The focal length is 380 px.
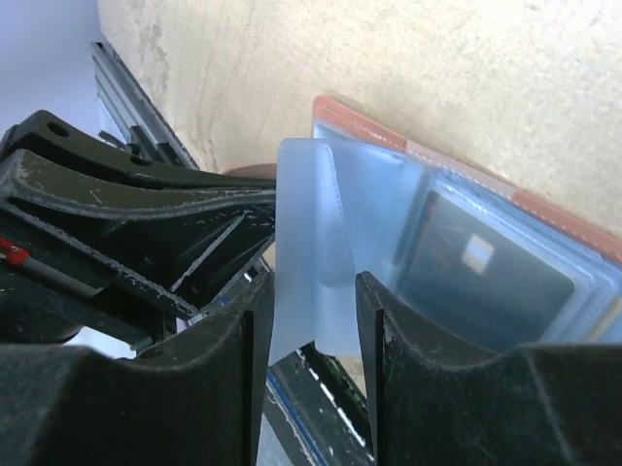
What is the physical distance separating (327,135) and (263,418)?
26.6cm

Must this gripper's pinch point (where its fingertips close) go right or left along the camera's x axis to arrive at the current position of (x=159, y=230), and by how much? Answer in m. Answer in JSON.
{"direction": "left", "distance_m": 0.068}

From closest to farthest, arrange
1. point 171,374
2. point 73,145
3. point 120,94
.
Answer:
point 171,374
point 73,145
point 120,94

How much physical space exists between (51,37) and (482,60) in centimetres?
59.6

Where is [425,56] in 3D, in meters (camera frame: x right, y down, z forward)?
(0.038, -0.064, 0.134)

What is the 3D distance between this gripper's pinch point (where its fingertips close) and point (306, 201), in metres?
0.03

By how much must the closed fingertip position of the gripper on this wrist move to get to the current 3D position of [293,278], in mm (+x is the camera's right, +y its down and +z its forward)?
(-9, 1, 13)

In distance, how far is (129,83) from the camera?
0.45 m

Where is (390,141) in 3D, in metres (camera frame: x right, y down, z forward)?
(0.028, -0.038, 0.149)

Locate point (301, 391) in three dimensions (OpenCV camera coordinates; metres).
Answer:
(-0.011, 0.110, 0.272)

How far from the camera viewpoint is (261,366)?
0.370 ft

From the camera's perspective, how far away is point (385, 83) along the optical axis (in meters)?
0.15

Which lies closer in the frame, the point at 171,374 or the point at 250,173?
the point at 171,374

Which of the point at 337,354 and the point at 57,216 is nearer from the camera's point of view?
the point at 57,216

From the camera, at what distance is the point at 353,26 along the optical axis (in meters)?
0.16

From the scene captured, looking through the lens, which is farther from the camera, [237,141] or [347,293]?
[237,141]

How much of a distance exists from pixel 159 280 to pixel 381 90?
12.5 cm

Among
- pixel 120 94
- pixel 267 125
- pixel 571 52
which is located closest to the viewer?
pixel 571 52

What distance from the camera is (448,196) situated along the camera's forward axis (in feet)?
0.41

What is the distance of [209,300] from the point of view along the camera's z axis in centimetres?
18.9

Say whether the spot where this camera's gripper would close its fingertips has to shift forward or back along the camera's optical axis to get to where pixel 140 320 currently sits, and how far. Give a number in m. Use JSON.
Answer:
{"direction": "forward", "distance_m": 0.021}

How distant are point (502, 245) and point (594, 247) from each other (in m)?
0.02

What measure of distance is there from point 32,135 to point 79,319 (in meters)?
0.07

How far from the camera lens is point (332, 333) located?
0.17 m

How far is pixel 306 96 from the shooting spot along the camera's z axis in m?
0.19

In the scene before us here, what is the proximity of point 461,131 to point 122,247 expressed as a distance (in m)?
0.14

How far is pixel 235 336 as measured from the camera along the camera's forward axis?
0.279 ft
